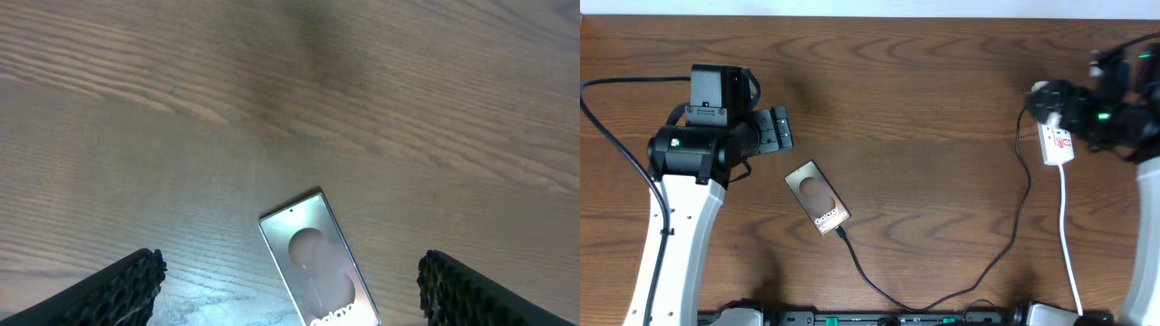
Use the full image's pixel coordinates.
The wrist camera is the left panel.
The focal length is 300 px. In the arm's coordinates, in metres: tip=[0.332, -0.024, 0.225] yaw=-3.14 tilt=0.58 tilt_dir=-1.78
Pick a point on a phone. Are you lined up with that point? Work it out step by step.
Phone: pixel (313, 245)
Spot straight below the gripper: (261, 216)
Offset right in the image ≈ 0.058 m
Offset up in the image ≈ -0.032 m
Image right, in the arm's axes = (cos(yaw), sin(yaw)) = (cos(-3.14), sin(-3.14)) = (-1.000, -0.002)
Image up, in the arm's axes = (-sin(yaw), cos(yaw)) = (0.002, -1.000)
Move = offset right × image right + offset up × image up = 0.058 × (-1.000, -0.002) + (-0.032) × (0.002, -1.000) = (-0.058, 0.032) m
Goal = tip + move = (0.332, -0.024) + (-0.058, 0.032) = (0.274, 0.008) m
Length of the move = √((-0.058)² + 0.032²) = 0.066 m
Lined up (within 0.02 m)? 0.066 ≥ 0.02, so no
